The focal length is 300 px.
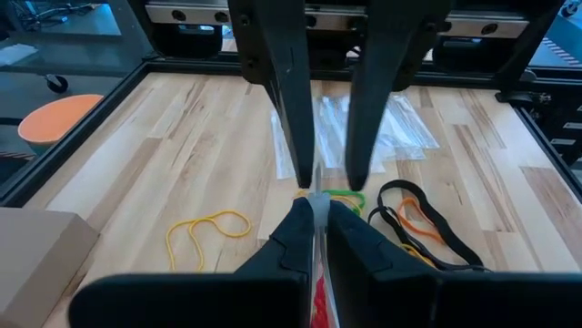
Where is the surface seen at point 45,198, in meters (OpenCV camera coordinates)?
(-0.333, 0.043, 0.392)

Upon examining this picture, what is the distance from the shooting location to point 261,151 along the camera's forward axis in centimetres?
45.1

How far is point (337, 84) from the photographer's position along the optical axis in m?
0.58

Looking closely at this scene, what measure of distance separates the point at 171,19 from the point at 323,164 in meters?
0.31

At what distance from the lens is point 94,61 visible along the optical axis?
1.82 meters

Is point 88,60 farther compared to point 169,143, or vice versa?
point 88,60

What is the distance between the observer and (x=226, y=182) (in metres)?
0.41

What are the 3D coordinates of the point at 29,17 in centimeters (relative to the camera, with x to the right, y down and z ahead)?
(-189.9, -106.9, 210.6)

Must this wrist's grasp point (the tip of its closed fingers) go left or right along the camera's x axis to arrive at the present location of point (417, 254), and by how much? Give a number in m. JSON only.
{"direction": "right", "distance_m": 0.124}

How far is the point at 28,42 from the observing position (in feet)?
6.46

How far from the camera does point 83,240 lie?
32.4cm

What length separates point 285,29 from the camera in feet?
0.36

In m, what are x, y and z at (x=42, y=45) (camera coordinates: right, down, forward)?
(-1.706, -0.823, 1.982)

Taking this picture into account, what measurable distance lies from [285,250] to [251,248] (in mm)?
282

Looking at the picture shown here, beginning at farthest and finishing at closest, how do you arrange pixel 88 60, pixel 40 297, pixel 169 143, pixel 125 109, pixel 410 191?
pixel 88 60 > pixel 125 109 > pixel 169 143 > pixel 410 191 > pixel 40 297

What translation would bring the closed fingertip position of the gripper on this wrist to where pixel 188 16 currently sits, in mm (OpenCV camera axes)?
(-60, -90, 29)

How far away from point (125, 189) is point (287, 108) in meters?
0.38

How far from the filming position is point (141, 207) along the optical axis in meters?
0.38

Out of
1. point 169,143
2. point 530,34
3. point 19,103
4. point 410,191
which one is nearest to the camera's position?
point 530,34

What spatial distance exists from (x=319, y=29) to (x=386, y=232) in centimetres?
27.0

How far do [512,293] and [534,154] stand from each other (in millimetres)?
532

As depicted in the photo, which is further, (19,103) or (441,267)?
(19,103)

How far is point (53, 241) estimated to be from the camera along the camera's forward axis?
0.29m

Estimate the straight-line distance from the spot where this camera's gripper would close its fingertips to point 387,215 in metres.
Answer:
0.27

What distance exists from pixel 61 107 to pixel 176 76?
27.5cm

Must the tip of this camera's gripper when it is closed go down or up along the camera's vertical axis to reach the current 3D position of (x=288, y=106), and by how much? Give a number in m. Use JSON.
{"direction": "up", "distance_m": 0.040}

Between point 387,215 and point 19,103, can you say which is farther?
point 19,103
